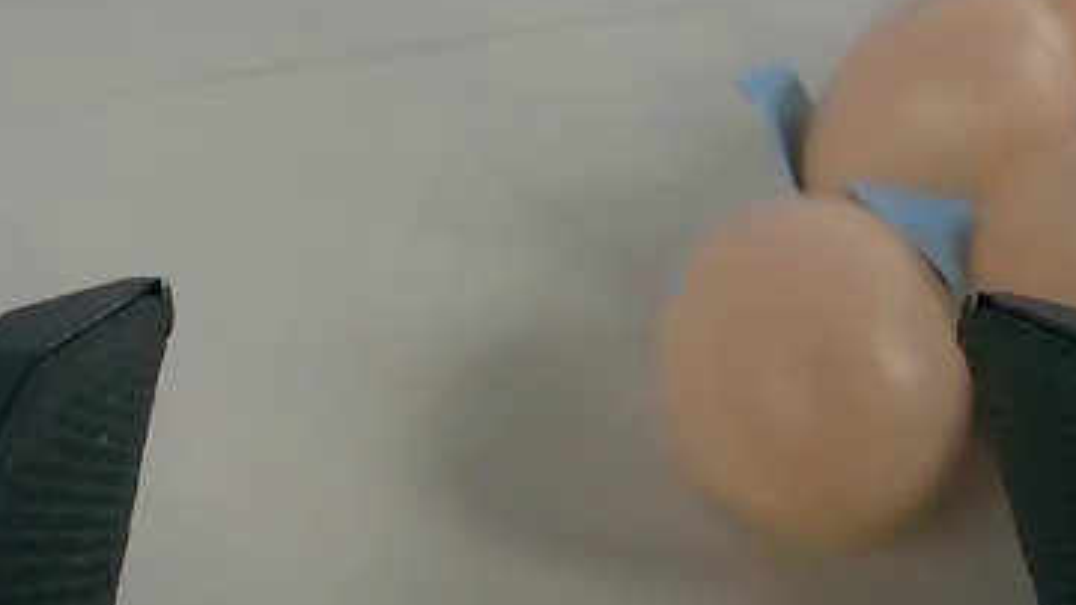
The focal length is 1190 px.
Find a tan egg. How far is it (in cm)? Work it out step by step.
Position in the image: (818, 394)
Edge pixels: (768, 207), (851, 540)
Size in pixels = √((851 - 768)² + (540 - 207)²) = 343 px
Real size ≈ 4.4 cm
Depth = focal length × real size / size in pixels = 1190 × 4.4 / 343 = 15.3 cm
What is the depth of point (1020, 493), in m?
0.09
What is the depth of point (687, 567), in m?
0.15
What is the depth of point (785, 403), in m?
0.15
